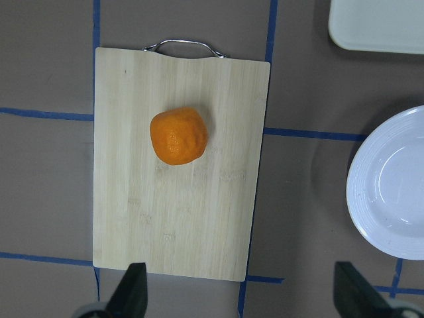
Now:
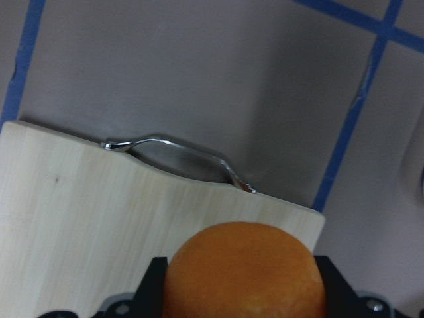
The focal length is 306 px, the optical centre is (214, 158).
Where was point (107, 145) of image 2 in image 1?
[145, 48]
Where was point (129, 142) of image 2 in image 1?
[156, 44]
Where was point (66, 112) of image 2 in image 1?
[122, 36]
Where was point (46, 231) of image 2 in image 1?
[126, 101]
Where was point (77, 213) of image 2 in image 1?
[139, 88]
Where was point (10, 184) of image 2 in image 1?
[104, 79]
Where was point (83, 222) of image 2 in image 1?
[143, 92]
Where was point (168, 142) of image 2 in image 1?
[175, 40]
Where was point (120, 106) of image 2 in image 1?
[147, 26]
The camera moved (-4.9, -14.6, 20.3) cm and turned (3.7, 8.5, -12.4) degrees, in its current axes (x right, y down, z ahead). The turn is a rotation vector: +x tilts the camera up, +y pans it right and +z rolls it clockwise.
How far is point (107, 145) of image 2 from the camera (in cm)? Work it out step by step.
In image 1: (145, 48)
Lens distortion: small
With the camera's turn undone = (145, 48) rotated by (-3.7, -8.5, 12.4) degrees = (122, 49)
Shift in y = 49 - 145 = -96 px
Pixels from centre = 49 - 158 = -109 px
Depth = (focal length * move down - pixels from centre * move ahead) / shift = (306 * (-14.6) - (-109) * 20.3) / (-96) = (-4467.6 - (-2212.7)) / (-96) = -2254.9 / (-96) = 23.5 cm
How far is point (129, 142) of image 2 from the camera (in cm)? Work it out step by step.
In image 1: (156, 44)
Lens distortion: small
With the camera's turn undone = (156, 44) rotated by (-3.7, -8.5, 12.4) degrees = (134, 48)
Shift in y = 48 - 142 = -94 px
Pixels from centre = 48 - 158 = -110 px
Depth = (focal length * move down - pixels from centre * move ahead) / shift = (306 * (-14.6) - (-110) * 20.3) / (-94) = (-4467.6 - (-2233)) / (-94) = -2234.6 / (-94) = 23.8 cm
